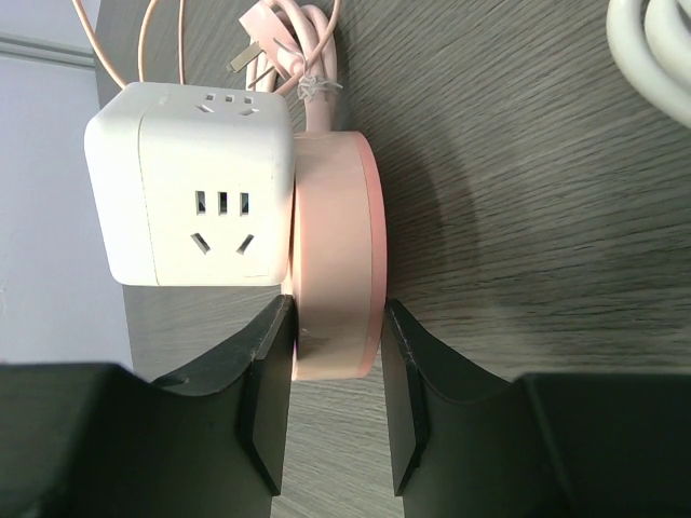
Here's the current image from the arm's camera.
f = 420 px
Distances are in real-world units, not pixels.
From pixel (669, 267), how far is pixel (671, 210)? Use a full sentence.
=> Pixel (671, 210) lies at a distance from pixel (669, 267) of about 14 millimetres.
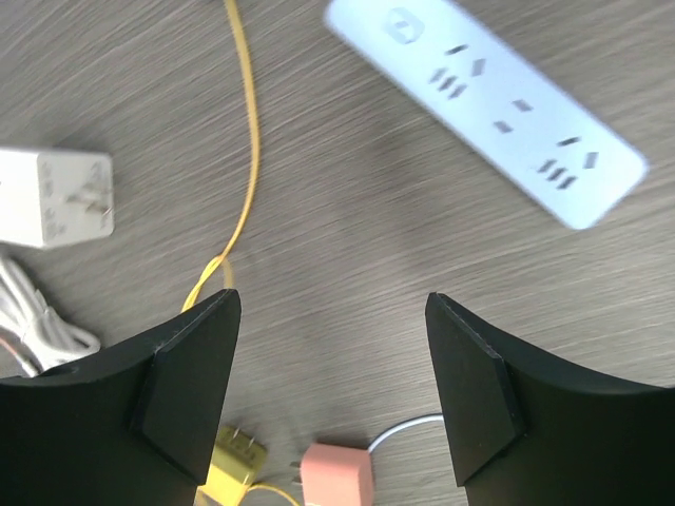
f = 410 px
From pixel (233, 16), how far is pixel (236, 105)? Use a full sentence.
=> Pixel (236, 105) lies at a distance from pixel (233, 16) of about 53 millimetres.
